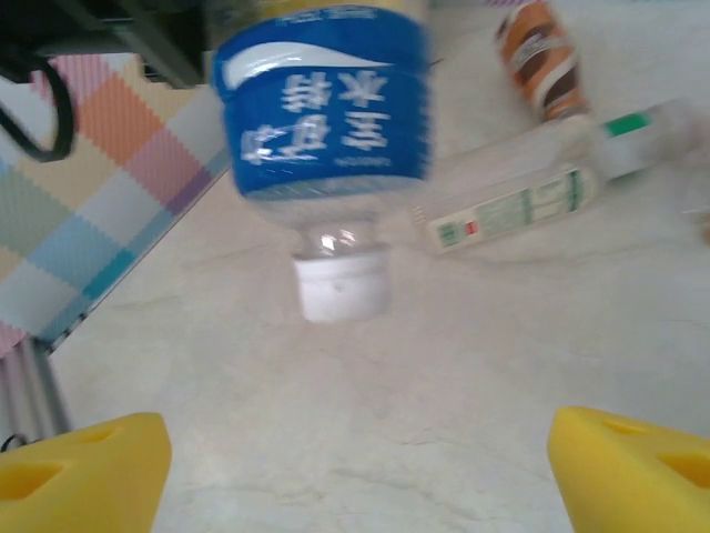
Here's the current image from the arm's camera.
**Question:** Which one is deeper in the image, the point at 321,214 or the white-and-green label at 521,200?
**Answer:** white-and-green label at 521,200

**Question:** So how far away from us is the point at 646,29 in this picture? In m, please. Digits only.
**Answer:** 0.414

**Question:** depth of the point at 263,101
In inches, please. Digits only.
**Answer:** 4.7

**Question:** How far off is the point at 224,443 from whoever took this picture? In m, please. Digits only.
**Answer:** 0.361

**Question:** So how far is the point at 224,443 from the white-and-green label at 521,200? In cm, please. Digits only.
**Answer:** 30.3

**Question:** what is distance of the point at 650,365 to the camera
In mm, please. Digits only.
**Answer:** 258

